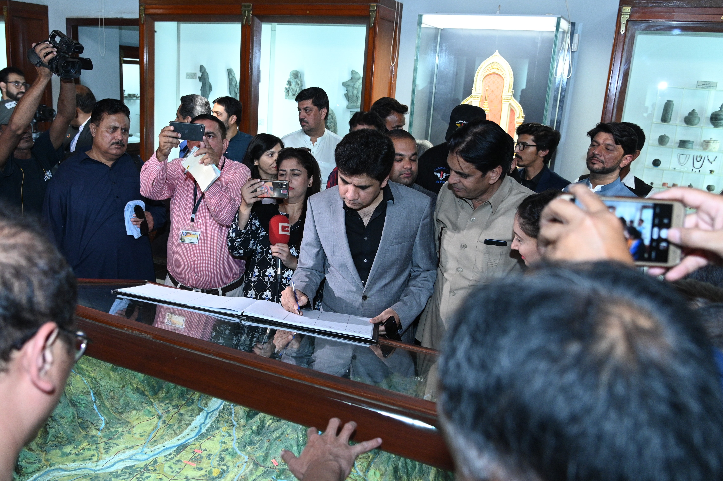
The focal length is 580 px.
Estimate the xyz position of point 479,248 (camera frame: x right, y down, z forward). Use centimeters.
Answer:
(56, 4, 284)

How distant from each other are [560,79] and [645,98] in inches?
26.3

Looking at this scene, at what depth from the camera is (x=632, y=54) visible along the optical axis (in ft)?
15.2

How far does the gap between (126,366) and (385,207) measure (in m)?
1.47

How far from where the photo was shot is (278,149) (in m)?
4.15

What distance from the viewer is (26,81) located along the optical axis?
20.2 feet

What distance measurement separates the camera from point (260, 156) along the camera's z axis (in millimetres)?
4130

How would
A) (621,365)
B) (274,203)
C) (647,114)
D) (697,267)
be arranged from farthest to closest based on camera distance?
(647,114)
(274,203)
(697,267)
(621,365)

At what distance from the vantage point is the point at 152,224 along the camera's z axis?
12.0ft

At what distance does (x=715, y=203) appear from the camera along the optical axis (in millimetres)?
1182

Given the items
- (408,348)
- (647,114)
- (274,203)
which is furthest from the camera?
(647,114)

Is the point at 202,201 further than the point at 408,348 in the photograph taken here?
Yes

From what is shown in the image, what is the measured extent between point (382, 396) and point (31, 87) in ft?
11.0

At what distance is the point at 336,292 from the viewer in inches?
111

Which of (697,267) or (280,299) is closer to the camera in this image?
(697,267)

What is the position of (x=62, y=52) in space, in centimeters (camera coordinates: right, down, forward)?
(-203, -128, 385)

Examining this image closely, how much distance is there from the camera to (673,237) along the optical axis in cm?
117

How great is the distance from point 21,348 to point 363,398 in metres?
0.84

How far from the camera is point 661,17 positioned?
4.39 m

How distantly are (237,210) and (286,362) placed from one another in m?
1.95

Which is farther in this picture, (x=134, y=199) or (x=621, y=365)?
(x=134, y=199)

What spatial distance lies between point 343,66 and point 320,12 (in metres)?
0.62

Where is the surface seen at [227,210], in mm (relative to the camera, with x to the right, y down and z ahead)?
(-796, -180, 3403)
